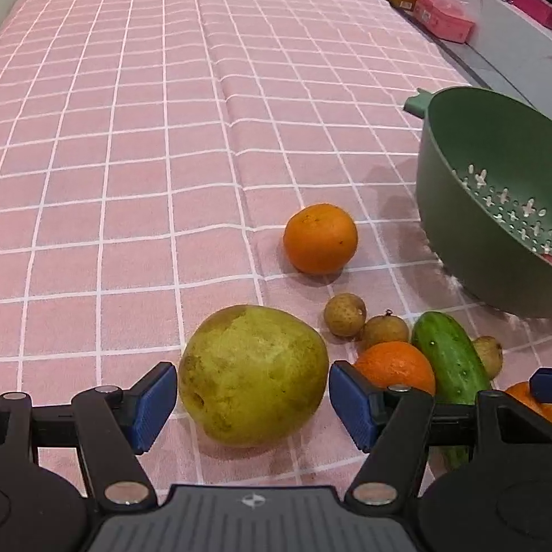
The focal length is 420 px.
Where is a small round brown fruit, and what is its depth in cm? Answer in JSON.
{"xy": [346, 312], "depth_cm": 22.4}
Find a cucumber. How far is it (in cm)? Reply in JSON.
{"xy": [459, 371], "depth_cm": 19.4}
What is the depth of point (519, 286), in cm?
21.0
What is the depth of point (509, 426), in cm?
8.1
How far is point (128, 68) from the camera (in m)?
0.39
